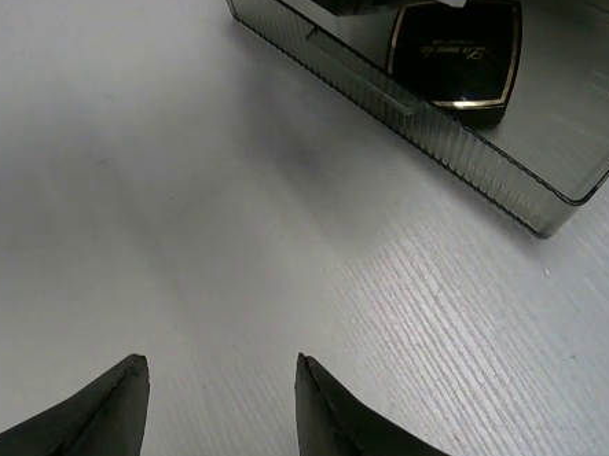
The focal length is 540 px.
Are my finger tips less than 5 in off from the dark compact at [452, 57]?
no
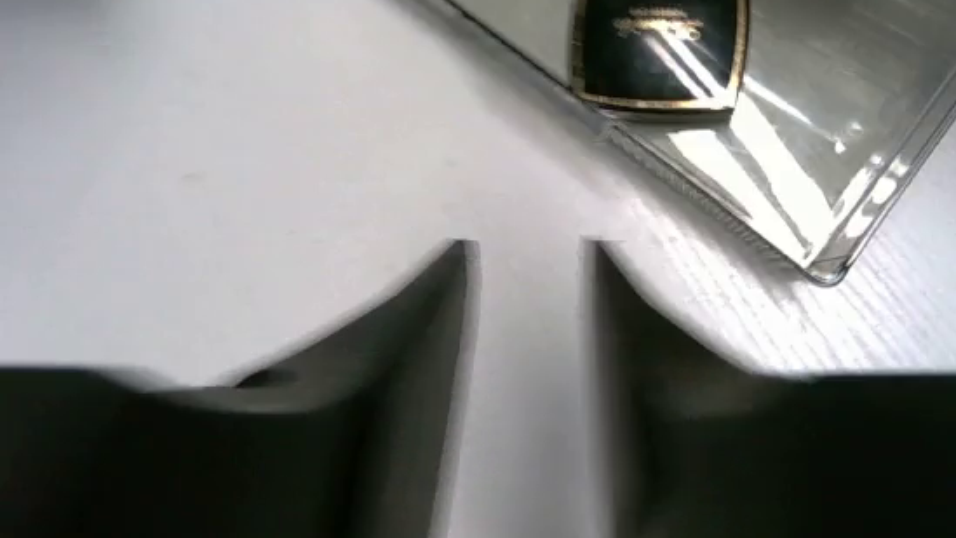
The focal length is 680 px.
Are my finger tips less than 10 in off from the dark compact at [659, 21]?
yes
